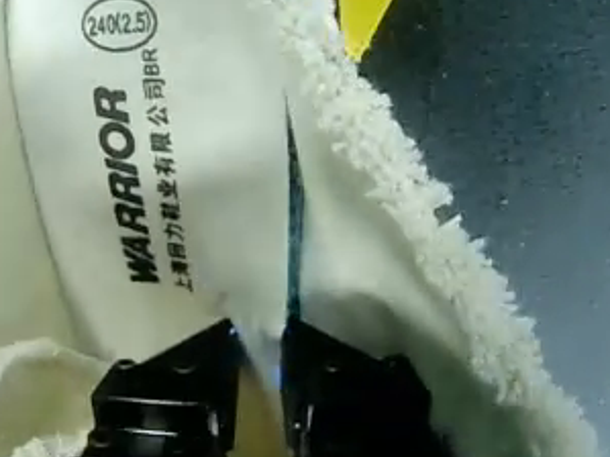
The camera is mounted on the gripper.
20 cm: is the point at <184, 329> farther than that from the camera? No.
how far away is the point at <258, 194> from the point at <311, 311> 3.2 cm.
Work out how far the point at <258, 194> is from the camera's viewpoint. 8.7 cm.
